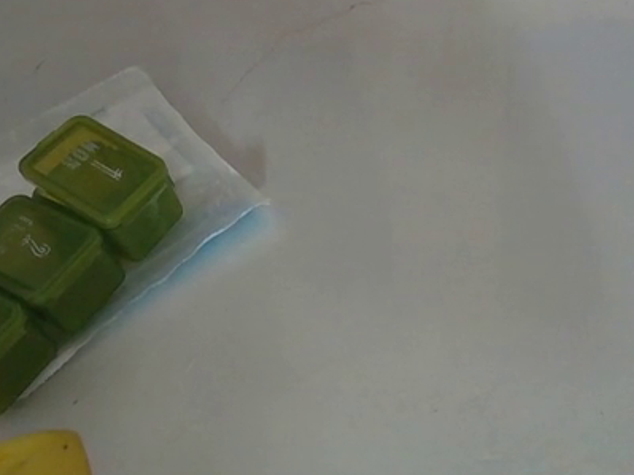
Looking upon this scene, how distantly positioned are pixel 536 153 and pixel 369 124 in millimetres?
64

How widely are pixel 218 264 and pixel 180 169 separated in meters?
0.04

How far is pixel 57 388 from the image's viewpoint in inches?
7.69

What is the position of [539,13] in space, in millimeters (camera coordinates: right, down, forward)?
(97, -98, 262)

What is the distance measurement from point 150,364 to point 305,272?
0.05 m

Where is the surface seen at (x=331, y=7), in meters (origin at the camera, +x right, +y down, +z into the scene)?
(0.007, -0.109, 0.296)

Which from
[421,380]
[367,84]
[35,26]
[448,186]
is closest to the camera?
[421,380]

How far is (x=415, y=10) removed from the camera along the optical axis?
0.922ft

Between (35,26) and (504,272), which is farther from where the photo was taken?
(35,26)

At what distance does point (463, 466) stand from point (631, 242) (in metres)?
0.09

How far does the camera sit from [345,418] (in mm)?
168

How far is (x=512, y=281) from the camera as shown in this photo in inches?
7.19

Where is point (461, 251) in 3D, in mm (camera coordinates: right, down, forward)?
(46, 5, 194)

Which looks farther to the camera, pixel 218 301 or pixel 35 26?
pixel 35 26

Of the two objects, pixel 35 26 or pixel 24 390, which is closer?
pixel 24 390

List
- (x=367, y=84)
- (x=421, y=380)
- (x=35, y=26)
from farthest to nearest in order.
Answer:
(x=35, y=26) > (x=367, y=84) > (x=421, y=380)

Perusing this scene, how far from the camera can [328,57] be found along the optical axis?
0.27 metres

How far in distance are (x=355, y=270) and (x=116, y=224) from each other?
2.89 inches

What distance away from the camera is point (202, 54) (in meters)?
0.29

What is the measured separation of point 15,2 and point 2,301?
242 mm

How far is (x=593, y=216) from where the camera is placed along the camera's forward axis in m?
0.19

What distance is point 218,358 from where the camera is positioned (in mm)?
190

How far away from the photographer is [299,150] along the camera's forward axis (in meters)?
0.24
